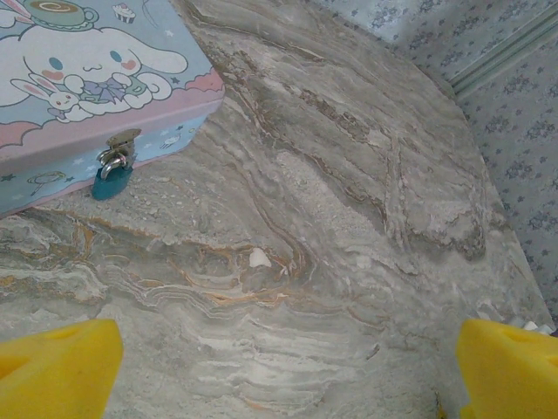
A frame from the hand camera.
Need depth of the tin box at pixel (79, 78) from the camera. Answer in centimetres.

19 centimetres

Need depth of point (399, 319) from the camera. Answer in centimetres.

37 centimetres

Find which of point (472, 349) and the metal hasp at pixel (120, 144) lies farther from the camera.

The metal hasp at pixel (120, 144)

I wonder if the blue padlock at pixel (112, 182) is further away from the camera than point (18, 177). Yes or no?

Yes

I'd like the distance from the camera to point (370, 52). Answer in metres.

0.60 metres

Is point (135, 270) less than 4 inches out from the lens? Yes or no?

No

